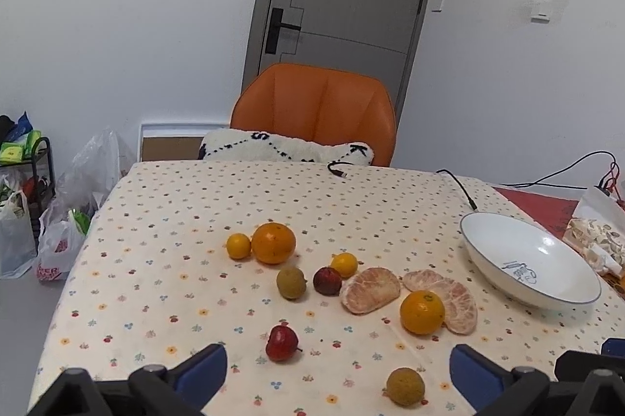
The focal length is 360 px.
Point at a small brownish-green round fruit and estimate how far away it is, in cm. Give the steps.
Location: (291, 283)
Edge pixels: (284, 268), (298, 297)
Apparent size = √((298 - 284)² + (297 - 268)²) = 32 px
Physical size ≈ 2.7 cm
Distance from the camera = focal length · physical size / apparent size = 360 · 2.7 / 32 = 30.4 cm
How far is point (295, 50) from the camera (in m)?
1.56
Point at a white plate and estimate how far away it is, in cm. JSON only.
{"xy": [531, 265], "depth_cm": 45.5}
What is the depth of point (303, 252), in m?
0.39
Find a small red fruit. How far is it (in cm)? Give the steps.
Location: (283, 340)
Edge pixels: (277, 361), (288, 325)
Apparent size = √((288 - 277)² + (361 - 325)²) = 38 px
Physical size ≈ 2.7 cm
Distance from the camera = focal length · physical size / apparent size = 360 · 2.7 / 38 = 25.6 cm
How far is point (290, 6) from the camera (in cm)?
141.0
